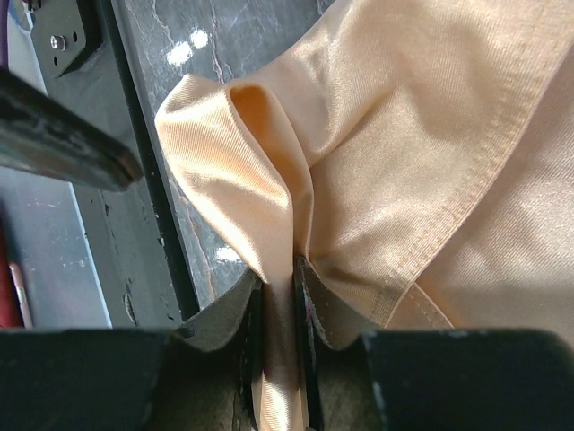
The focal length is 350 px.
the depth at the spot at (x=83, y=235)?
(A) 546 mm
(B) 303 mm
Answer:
B
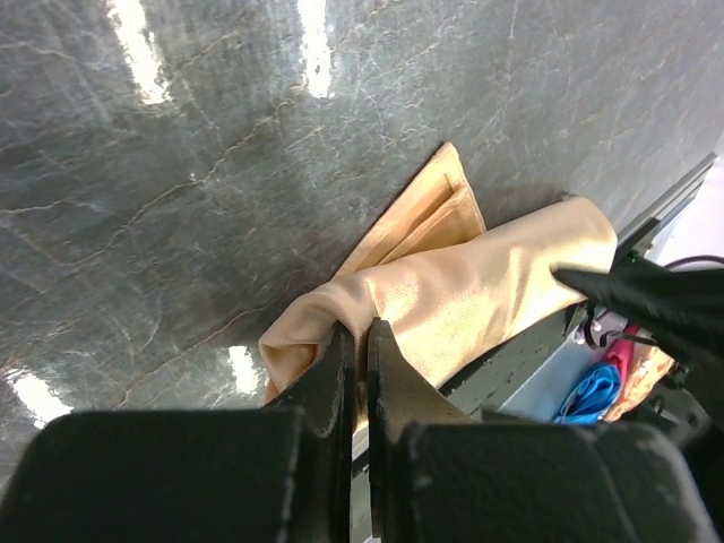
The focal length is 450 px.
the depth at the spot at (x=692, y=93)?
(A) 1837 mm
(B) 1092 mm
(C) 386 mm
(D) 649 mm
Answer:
C
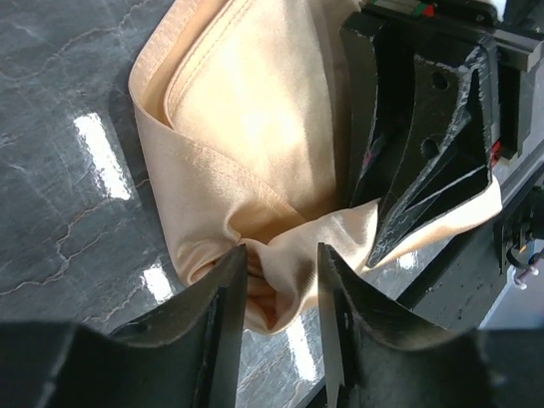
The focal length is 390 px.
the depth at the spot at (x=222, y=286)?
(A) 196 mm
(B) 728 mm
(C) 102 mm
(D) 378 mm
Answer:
C
